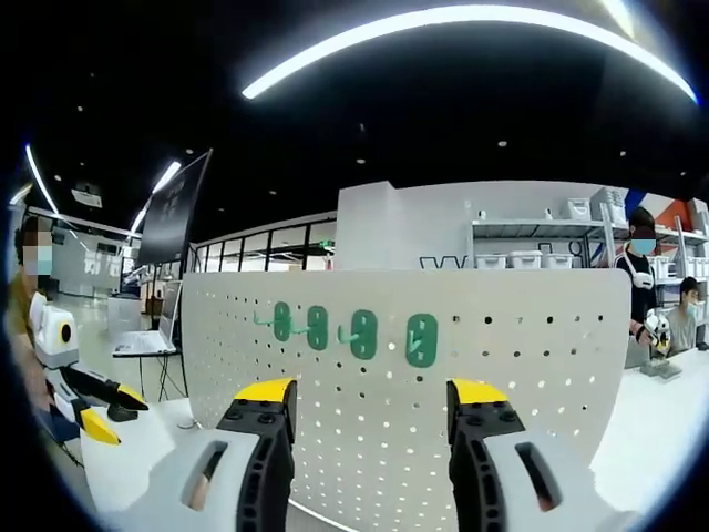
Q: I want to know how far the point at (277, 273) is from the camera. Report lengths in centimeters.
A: 25.9 centimeters.
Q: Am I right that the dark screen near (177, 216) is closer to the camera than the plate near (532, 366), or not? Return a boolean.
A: False
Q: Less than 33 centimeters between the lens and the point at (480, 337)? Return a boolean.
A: True
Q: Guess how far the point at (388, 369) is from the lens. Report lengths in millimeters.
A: 189 millimeters.
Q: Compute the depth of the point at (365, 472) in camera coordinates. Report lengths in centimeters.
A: 18.3 centimeters.
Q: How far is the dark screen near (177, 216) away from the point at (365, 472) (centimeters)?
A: 81.1 centimeters.
